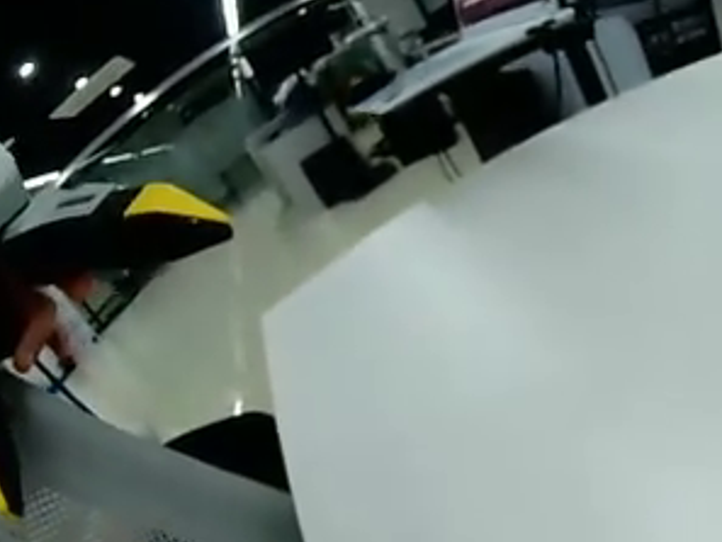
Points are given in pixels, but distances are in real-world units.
The spot at (205, 147) to the spot at (528, 453), how far? No need to be exact. 5.0 m
How far back from the lens is the spot at (205, 147)? No need to be exact. 4.8 m
Is the spot at (190, 71) in front of the spot at (528, 453), as seen from the camera? nope
Figure out whether the spot at (105, 168) or the spot at (523, 249) is nearer the camera. the spot at (523, 249)
Judge whether the spot at (149, 91) lies more than 10 m away from the camera. nope
How far is the spot at (523, 249) to the spot at (149, 91)? No need to be exact. 5.3 m
